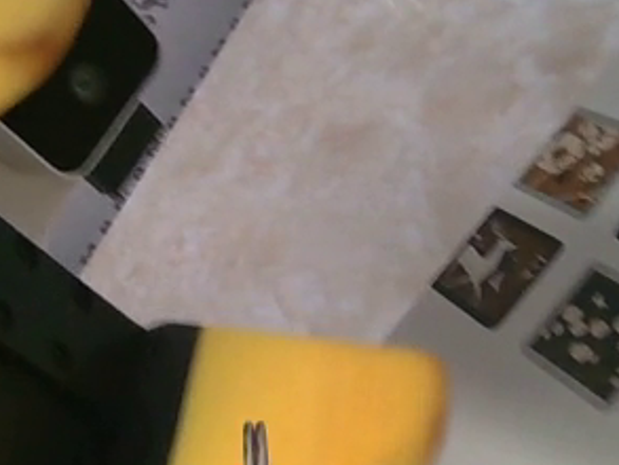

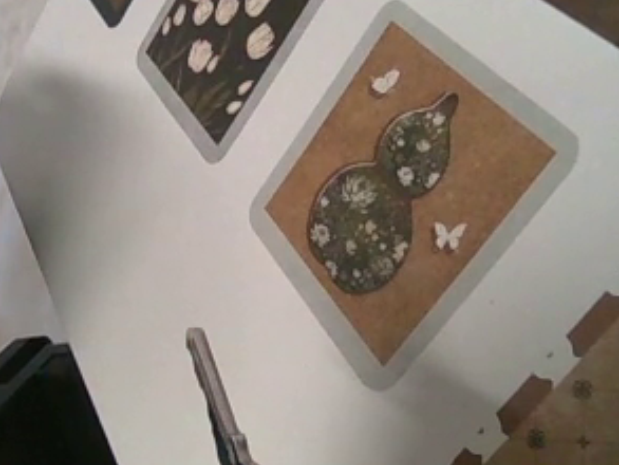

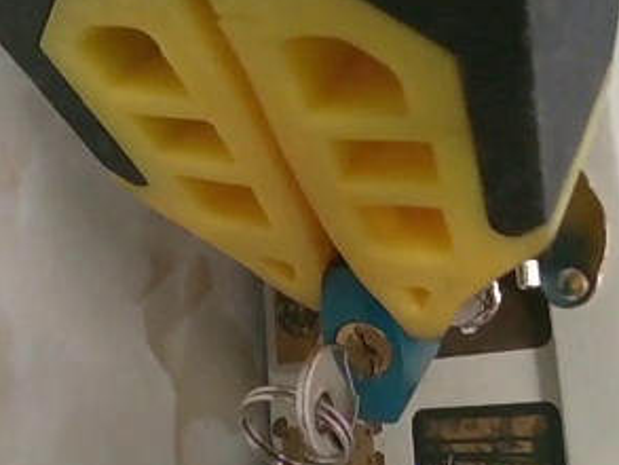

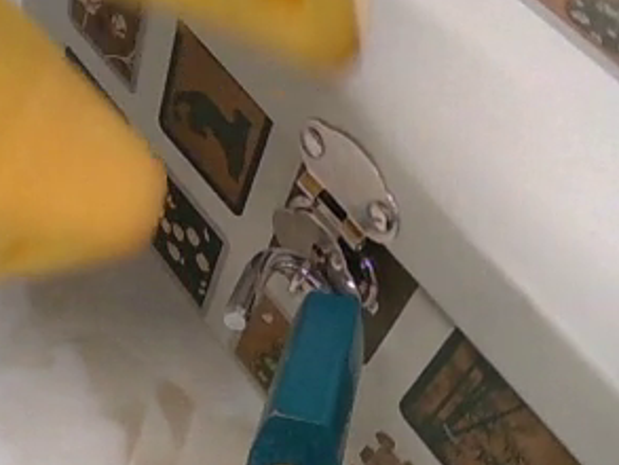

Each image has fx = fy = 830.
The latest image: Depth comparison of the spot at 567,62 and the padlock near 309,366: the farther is the spot at 567,62.
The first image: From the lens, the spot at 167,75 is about 78.3 cm away.
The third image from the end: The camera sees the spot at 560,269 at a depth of 9.2 cm.
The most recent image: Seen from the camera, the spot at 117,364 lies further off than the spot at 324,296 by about 6.1 cm.
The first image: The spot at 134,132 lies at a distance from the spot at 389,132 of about 34.2 cm.
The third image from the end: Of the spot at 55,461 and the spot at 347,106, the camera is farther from the spot at 55,461.
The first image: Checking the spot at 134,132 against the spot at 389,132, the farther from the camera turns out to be the spot at 389,132.
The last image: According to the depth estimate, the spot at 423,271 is 12.2 cm from the camera.
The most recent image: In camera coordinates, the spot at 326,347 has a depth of 10.7 cm.
